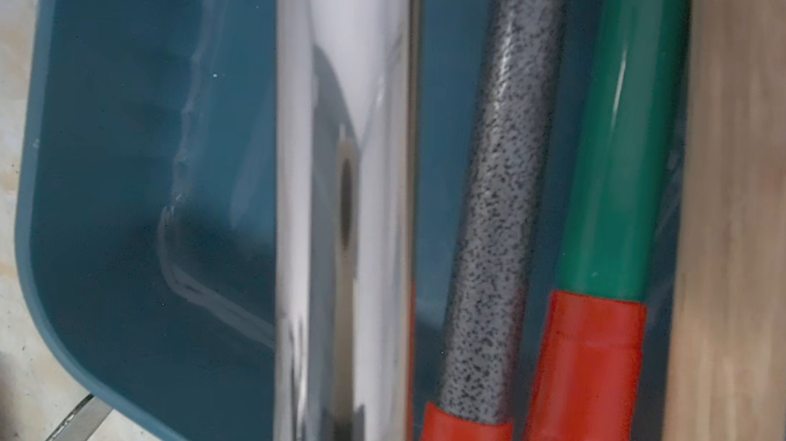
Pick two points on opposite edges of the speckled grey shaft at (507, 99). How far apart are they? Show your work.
Actual span ≈ 2.0 cm
Edge pixels: (478, 96), (552, 106)
Span in the image = √((552 − 478)² + (106 − 96)²) = 75 px
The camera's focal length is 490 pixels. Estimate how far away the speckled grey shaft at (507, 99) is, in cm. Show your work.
Distance from the camera = focal length × actual span ÷ span in the image = 490 × 2.0 ÷ 75 = 13.1 cm
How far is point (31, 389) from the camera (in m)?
0.31
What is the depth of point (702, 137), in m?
0.12
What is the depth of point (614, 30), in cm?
12.5
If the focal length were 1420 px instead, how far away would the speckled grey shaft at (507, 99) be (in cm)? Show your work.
Distance from the camera = focal length × actual span ÷ span in the image = 1420 × 2.0 ÷ 75 = 37.9 cm
